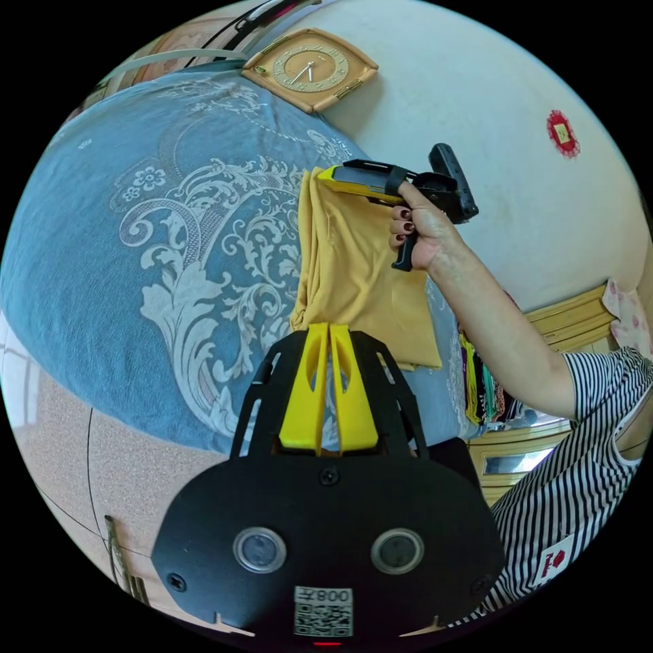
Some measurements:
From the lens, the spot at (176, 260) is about 21.2 cm away.
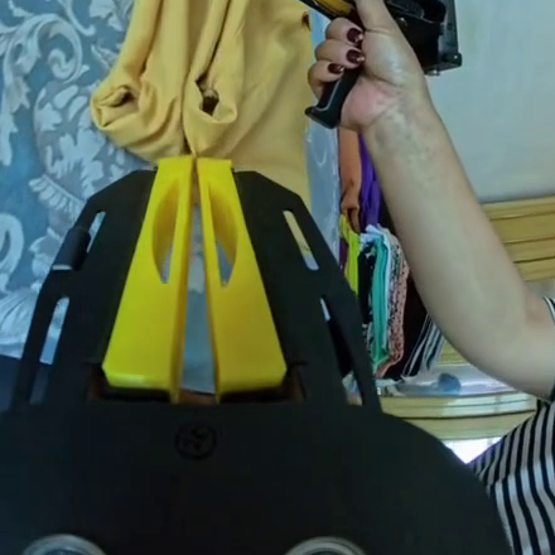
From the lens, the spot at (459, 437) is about 281.4 cm away.
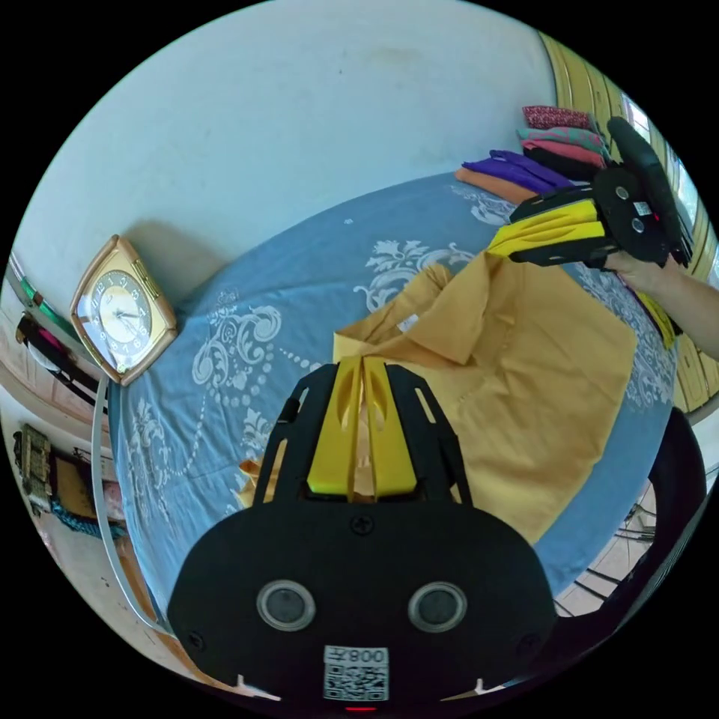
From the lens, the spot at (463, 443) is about 38.4 cm away.
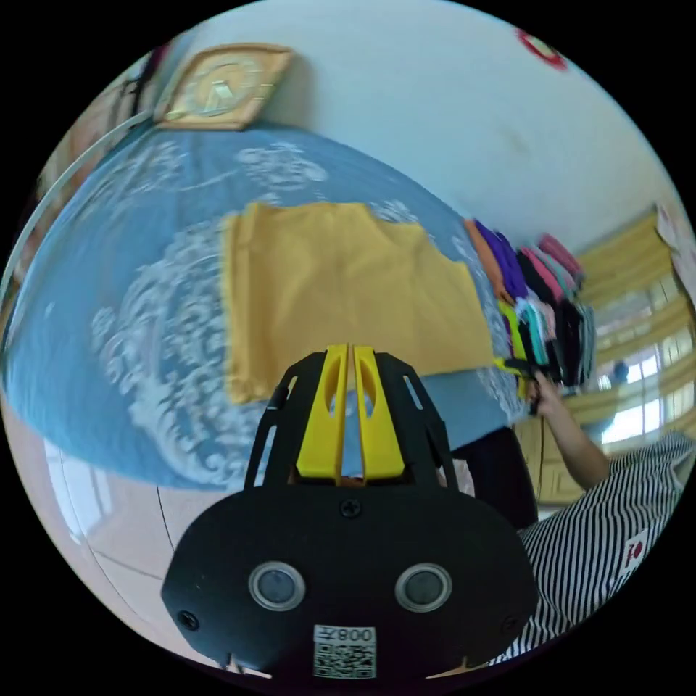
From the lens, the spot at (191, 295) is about 39.6 cm away.
